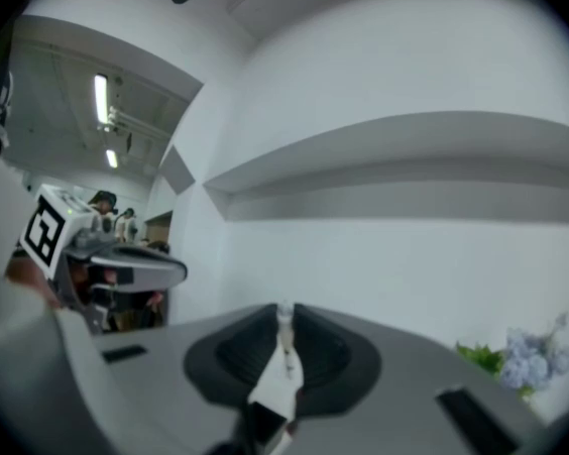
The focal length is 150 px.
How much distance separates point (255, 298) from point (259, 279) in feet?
0.241

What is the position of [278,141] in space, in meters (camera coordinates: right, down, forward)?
(-0.014, -0.216, 0.353)

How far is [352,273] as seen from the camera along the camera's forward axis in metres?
0.351

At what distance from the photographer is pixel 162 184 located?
6.674 ft

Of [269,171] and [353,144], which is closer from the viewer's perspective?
[353,144]

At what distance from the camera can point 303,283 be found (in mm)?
429

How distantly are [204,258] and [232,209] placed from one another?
0.277m

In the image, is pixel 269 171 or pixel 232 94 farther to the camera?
pixel 232 94

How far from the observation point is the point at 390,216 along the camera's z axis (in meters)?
0.318

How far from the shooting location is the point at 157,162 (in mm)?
3666

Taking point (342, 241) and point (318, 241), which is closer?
point (342, 241)

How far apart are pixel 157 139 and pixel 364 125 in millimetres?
3713

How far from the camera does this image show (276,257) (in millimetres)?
509

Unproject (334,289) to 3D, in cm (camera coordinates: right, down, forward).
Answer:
(13.2, 16.2, 37.1)

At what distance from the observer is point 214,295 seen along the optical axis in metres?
0.684

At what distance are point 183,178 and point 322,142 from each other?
702 mm

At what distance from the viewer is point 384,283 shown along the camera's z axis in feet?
0.981

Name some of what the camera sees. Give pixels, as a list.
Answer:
- thin white pen [287,346]
